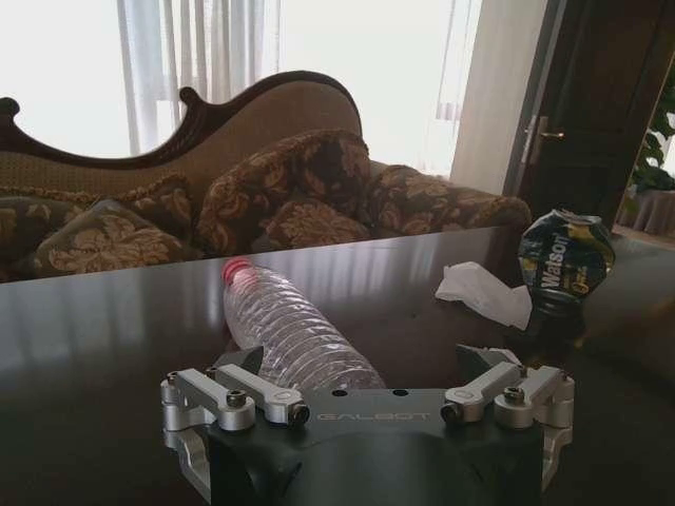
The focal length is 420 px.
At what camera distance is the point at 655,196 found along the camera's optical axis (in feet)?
12.355

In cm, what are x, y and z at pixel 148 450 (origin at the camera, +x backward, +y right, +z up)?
(-24.2, -11.2, -11.4)

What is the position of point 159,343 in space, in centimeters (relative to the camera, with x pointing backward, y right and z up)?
(-34.2, -14.8, -7.1)

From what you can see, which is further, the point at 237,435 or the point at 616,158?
the point at 616,158

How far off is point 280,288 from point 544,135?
6.931 ft

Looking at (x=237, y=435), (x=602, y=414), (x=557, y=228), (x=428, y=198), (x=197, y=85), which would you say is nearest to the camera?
(x=237, y=435)

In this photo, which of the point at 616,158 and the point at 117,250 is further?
the point at 616,158

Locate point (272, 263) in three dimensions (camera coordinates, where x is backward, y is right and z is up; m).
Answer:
(-0.517, -0.083, -0.007)

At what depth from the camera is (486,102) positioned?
2.262 metres

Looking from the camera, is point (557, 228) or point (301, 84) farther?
point (301, 84)

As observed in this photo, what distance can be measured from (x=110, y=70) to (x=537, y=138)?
2018 mm

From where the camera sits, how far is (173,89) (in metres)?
1.994

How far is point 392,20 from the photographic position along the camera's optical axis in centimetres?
249.4

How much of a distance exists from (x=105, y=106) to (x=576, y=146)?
2.313m

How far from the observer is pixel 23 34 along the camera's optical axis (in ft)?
5.390

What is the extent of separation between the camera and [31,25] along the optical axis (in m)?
1.645

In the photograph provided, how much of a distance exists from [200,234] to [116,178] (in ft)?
1.129

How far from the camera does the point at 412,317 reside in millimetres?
425

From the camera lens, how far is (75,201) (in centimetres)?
126.7

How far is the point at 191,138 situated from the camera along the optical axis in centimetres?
157.8

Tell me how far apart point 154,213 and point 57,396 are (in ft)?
3.891

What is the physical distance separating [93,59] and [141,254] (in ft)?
3.816

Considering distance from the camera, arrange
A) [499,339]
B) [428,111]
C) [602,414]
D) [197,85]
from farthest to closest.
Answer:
[428,111] > [197,85] > [499,339] > [602,414]
